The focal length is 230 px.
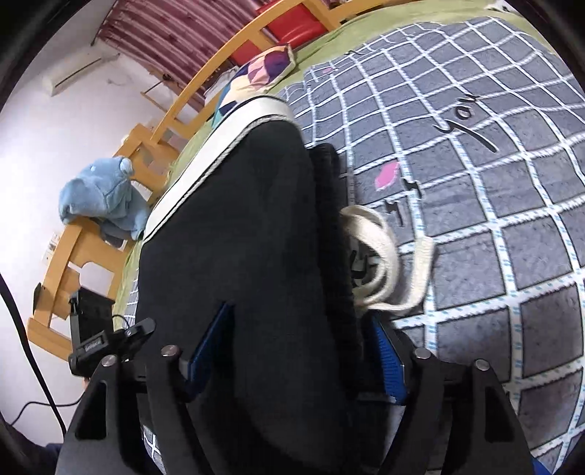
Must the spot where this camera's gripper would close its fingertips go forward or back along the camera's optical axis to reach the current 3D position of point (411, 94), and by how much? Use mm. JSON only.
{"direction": "forward", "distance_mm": 34}

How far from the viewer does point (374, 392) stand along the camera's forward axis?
0.084m

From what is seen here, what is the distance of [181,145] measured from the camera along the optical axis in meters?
1.197

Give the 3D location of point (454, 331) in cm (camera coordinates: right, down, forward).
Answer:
(6.9, 3.6, 7.6)

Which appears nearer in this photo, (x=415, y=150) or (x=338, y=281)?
(x=338, y=281)

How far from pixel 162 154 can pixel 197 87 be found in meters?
0.505

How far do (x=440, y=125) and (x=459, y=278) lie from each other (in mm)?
121

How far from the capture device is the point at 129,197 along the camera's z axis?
83.0 centimetres

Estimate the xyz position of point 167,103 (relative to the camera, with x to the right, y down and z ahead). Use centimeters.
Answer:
(-144.9, -163.3, 183.9)

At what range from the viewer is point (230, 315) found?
109 mm

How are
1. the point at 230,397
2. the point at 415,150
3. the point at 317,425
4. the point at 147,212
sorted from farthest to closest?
the point at 147,212, the point at 415,150, the point at 230,397, the point at 317,425

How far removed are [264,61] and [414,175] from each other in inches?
28.06

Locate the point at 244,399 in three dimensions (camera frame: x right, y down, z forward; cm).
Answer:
(-2.3, 6.7, 8.3)

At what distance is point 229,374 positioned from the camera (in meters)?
0.091

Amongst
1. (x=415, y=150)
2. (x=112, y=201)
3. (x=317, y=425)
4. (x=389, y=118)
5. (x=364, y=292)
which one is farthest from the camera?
(x=112, y=201)

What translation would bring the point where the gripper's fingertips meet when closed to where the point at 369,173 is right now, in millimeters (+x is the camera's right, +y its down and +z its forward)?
(54, -93, 27)

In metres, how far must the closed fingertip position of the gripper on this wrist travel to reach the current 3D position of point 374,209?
0.080

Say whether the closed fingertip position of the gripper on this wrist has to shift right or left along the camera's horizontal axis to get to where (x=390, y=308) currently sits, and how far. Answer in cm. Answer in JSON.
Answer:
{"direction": "right", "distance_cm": 4.4}

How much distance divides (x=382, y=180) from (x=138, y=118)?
2.396 m

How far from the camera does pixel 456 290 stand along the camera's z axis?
84 mm

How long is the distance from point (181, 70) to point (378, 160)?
2.733 m

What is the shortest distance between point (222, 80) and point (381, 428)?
7.479 feet

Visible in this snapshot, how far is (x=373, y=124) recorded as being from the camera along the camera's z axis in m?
0.180

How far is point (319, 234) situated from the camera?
11.6cm

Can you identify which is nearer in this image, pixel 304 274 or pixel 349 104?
pixel 304 274

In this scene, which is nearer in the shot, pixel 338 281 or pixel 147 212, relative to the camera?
pixel 338 281

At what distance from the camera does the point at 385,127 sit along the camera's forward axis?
0.167 metres
